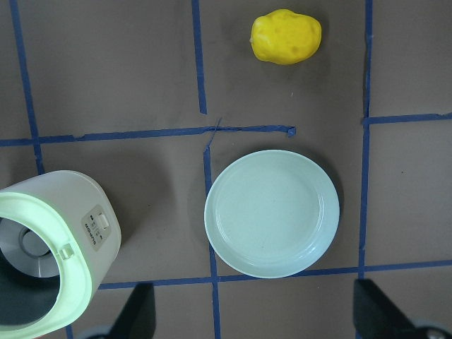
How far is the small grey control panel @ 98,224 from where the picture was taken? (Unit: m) The distance between the lens and the small grey control panel @ 98,224 is 0.404 metres.
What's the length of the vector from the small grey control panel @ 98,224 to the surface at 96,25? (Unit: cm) The distance separating the small grey control panel @ 98,224 and the surface at 96,25 is roughly 26.8 centimetres.
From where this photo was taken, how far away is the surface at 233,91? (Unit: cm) From the lens, the surface at 233,91 is about 46.6 centimetres away.
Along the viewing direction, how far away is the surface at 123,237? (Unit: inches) The range from the camera to the surface at 123,237 is 20.0 inches.
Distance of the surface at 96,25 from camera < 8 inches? no
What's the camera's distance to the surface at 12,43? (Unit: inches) The surface at 12,43 appears at a camera distance of 17.5 inches.
